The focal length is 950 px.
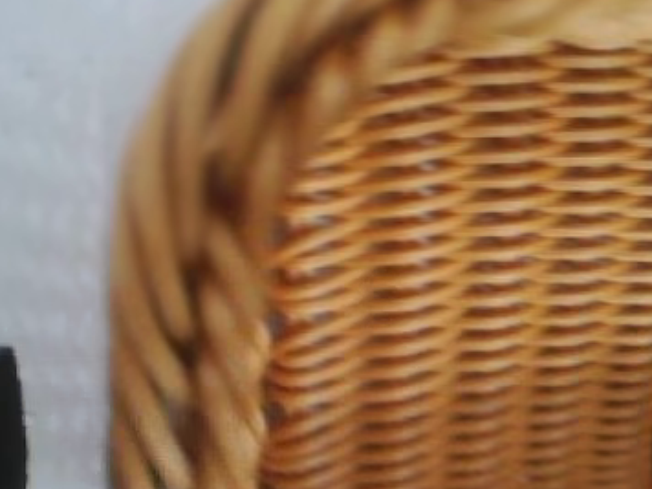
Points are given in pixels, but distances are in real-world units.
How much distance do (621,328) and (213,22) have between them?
117 mm

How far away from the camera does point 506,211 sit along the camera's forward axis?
0.634ft

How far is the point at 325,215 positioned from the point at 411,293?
2.6cm

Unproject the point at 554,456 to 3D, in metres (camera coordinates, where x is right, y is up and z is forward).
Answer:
(0.054, -0.050, 0.223)

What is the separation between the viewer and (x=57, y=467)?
0.199 meters

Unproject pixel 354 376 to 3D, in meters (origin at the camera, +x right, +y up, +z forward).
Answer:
(0.006, -0.027, 0.194)

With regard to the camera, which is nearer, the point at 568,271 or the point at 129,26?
the point at 129,26

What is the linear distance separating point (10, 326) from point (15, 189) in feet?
0.091

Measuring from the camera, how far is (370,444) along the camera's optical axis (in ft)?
0.664

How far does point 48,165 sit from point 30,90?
14 mm

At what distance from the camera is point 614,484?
23.8 cm

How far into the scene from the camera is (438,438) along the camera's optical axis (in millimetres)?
207

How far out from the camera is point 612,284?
0.693ft

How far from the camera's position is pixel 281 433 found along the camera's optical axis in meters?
0.193

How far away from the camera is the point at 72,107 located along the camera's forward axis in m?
0.172

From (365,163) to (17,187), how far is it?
0.210 ft

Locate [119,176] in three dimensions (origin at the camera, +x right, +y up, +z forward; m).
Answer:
(-0.038, 0.013, 0.177)

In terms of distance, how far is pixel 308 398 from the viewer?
7.58 inches

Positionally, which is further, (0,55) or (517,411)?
(517,411)

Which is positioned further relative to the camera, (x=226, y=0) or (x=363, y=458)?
(x=363, y=458)
